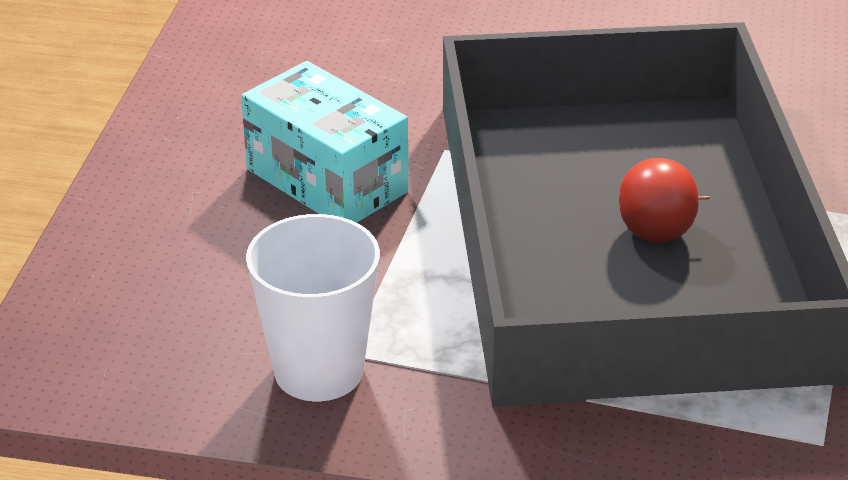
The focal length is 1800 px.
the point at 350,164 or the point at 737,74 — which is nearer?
the point at 350,164

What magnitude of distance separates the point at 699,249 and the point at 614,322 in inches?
7.96

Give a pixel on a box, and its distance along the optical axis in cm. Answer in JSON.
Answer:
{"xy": [326, 143], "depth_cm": 140.5}

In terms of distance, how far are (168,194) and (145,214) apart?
0.031 meters

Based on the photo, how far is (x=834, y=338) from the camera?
4.151ft

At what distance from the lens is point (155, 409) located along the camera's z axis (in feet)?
4.189

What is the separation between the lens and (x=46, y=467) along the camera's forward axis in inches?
91.83

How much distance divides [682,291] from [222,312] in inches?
13.79

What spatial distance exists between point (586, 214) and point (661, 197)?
0.090 meters

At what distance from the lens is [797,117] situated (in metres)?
1.566

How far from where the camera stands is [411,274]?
139.3cm

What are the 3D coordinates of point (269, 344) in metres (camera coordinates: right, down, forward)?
(-0.109, 0.073, 1.265)

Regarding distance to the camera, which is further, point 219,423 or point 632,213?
point 632,213

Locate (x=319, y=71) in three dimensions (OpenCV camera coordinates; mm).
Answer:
(-86, -139, 1486)

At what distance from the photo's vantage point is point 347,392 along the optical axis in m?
1.286

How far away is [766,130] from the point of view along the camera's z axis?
1.461 metres

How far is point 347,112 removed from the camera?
143.9cm

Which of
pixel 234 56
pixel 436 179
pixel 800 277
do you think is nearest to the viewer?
pixel 800 277
